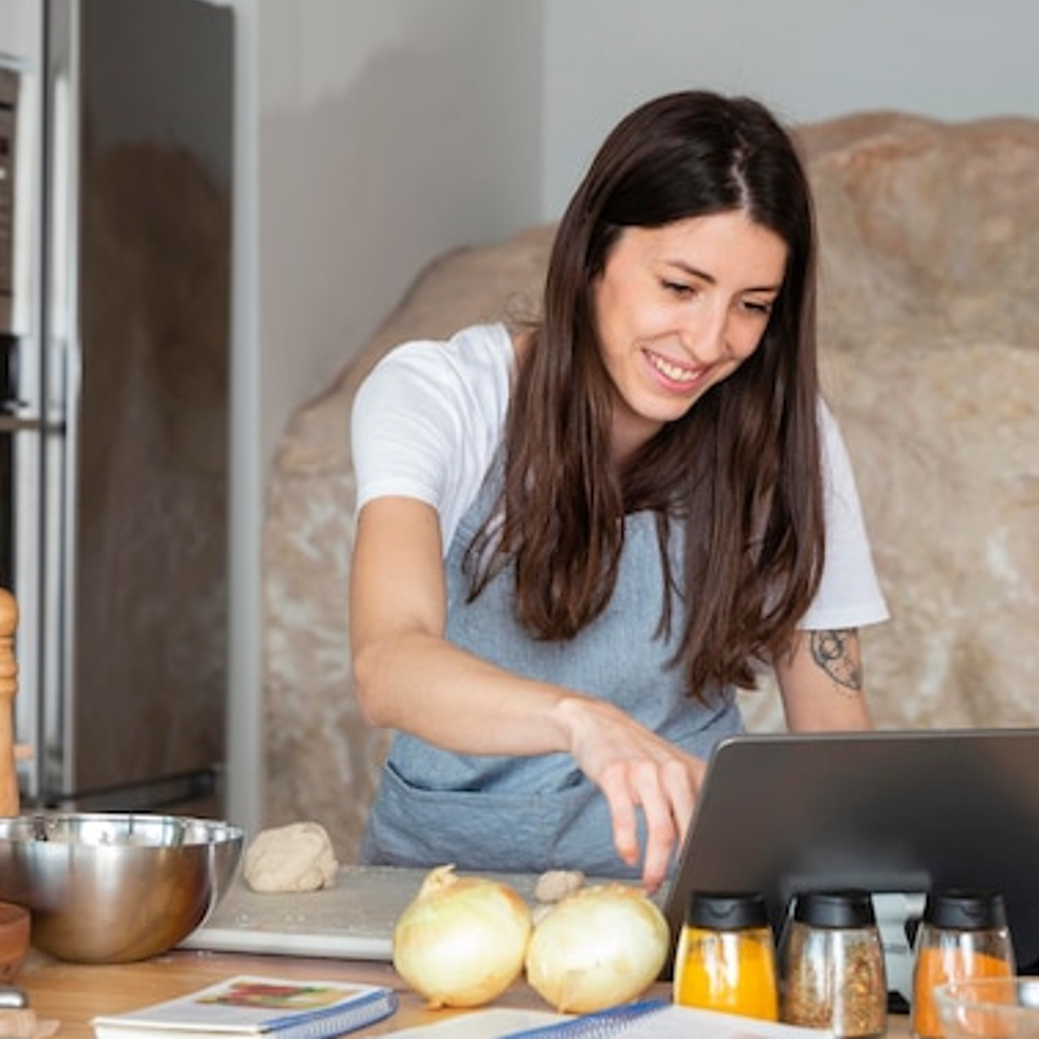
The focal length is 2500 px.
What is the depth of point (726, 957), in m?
1.412
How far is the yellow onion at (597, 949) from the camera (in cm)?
147.1
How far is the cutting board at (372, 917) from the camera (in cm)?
174.3
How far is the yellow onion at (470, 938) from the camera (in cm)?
148.9
